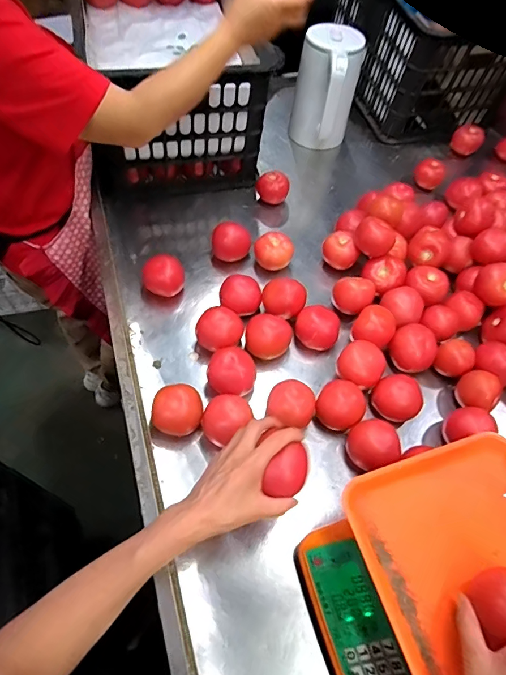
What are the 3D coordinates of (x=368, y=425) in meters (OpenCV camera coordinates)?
(0.168, 0.128, 0.598)

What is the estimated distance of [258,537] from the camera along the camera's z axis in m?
0.545

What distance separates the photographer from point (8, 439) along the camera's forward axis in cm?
143.0

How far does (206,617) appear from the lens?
1.609 feet

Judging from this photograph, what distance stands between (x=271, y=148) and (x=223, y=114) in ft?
1.058

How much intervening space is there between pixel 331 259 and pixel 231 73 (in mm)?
370

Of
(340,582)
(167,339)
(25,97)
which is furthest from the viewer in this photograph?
(167,339)

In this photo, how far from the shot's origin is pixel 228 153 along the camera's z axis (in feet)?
2.834

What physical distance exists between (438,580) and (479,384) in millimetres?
313

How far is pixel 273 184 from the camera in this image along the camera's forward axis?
87.4 centimetres

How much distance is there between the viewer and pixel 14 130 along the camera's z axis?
60.1 centimetres

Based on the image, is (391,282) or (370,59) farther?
(370,59)

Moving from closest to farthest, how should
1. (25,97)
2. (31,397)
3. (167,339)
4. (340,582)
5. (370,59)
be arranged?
(340,582) → (25,97) → (167,339) → (370,59) → (31,397)

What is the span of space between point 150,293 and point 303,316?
282 mm

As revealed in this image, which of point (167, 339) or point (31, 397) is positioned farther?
point (31, 397)

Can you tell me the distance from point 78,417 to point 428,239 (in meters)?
1.271

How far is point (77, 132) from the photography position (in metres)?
0.606

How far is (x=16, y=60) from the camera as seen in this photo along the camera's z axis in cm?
51.8

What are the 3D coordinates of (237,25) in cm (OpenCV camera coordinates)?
(-2.4, -47.1, 62.0)

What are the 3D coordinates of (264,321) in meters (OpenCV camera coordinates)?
(0.019, -0.026, 0.664)

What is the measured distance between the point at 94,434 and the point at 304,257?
3.389ft

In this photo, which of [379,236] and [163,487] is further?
[379,236]

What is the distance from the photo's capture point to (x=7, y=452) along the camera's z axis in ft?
4.656
